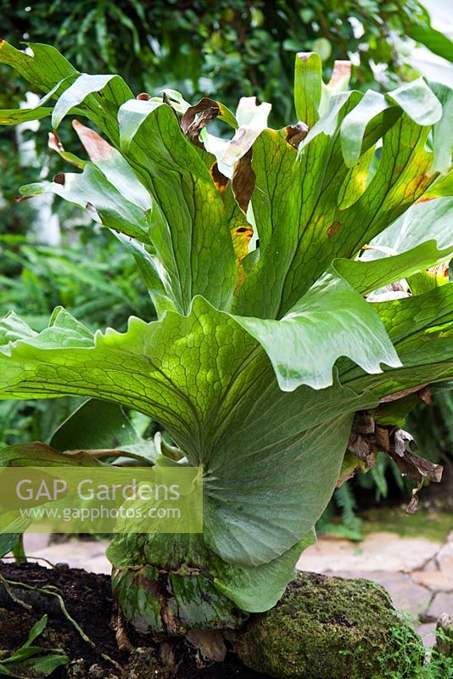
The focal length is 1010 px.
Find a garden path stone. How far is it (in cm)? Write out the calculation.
Pixel: (368, 554)
Edge pixels: (300, 558), (439, 547)
Size in pixels = sqrt((439 - 300)^2 + (558 - 547)^2) = 139 px
Actual size: about 42.0 cm
Distance from the camera = focal length * actual size / size in pixels = 1010 * 42.0 / 139 = 305.2 cm
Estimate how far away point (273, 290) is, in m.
1.86
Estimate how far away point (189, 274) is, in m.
1.90
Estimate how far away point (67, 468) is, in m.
1.93
